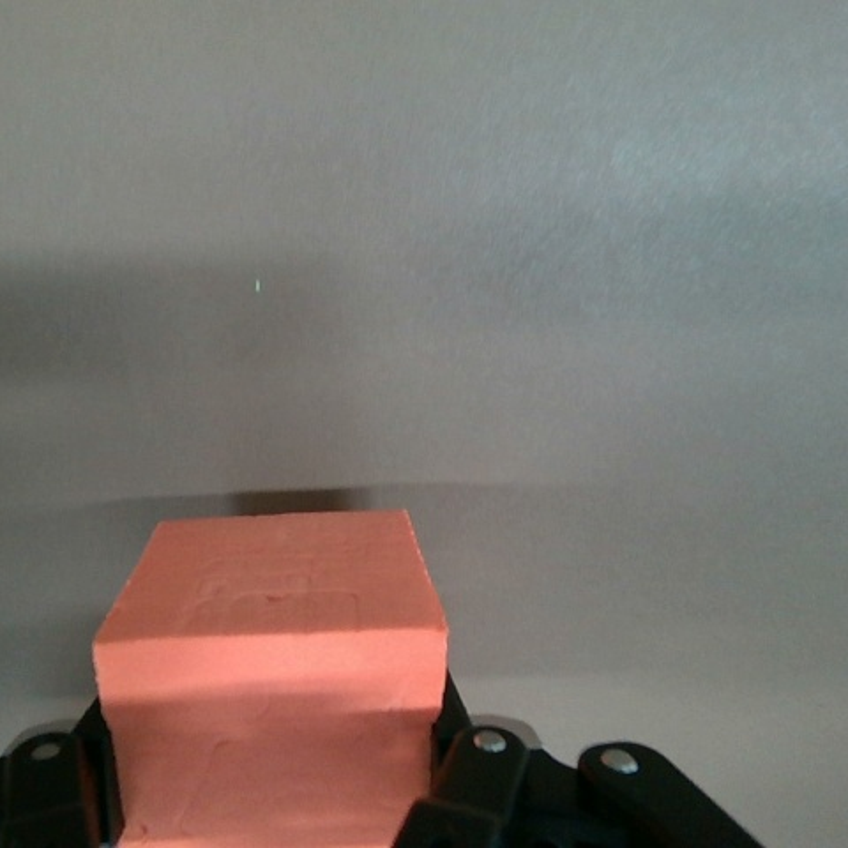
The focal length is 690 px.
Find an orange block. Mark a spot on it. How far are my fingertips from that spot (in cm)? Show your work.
Where the fingertips would meet: at (284, 675), depth ≈ 16.4 cm
Orange block: at (272, 645), depth ≈ 11.5 cm
Ahead = object depth - fingertip depth = 11.5 - 16.4 = -4.9 cm
Right of the fingertips ≈ 0.1 cm
Down from the fingertips ≈ -2.3 cm
Straight-line distance = √(ahead² + right² + down²) = √((-4.9)² + 0.1² + (-2.3)²) = 5.4 cm
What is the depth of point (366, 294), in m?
0.18
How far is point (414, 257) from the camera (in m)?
0.18
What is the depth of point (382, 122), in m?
0.17
